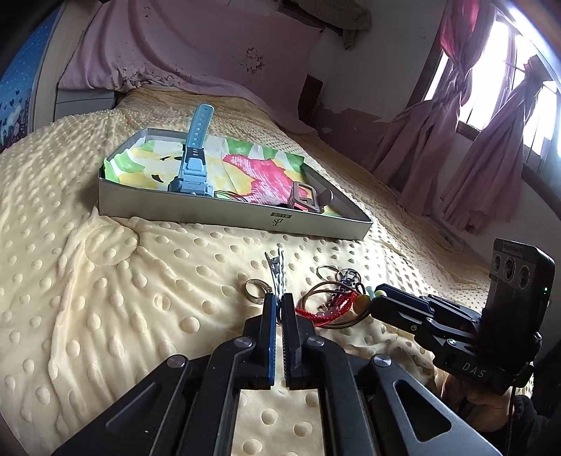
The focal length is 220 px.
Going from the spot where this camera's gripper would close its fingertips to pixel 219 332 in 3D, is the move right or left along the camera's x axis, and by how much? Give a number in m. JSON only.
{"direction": "left", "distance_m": 0.032}

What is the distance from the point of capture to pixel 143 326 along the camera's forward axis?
0.304 ft

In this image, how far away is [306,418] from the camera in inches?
3.66

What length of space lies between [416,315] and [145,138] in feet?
1.448

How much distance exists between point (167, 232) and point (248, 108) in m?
1.123

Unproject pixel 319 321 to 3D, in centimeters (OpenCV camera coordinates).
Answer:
(3.1, 5.6, 14.9)

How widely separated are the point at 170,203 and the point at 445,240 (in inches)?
39.81

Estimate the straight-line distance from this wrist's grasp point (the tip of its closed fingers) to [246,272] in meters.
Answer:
0.042

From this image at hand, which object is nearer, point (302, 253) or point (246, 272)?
point (246, 272)

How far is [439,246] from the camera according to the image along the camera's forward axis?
68.7 cm

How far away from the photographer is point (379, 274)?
244 mm

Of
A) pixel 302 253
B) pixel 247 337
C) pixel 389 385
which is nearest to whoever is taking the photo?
pixel 389 385

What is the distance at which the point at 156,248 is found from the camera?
0.139 metres

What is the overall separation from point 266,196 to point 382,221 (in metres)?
0.473

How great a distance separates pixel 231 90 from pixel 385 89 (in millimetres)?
967

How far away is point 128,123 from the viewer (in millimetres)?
344

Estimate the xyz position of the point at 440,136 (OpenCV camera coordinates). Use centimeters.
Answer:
(75.6, -49.8, 69.1)

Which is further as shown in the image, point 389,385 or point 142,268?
point 142,268

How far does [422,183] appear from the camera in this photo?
0.809 metres

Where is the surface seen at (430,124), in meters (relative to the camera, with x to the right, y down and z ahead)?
(0.725, -0.566, 0.708)

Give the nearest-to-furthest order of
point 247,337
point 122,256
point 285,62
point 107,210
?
point 247,337, point 122,256, point 107,210, point 285,62

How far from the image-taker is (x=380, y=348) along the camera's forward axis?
5.95 inches

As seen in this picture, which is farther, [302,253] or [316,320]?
[302,253]

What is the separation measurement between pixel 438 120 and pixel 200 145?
107.7cm

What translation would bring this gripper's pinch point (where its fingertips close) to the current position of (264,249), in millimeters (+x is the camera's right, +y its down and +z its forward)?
(-11, -30, 70)

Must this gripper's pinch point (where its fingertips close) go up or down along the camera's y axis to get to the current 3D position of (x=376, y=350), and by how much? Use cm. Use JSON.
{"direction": "down", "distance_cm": 5.1}

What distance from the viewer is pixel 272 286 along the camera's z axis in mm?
164
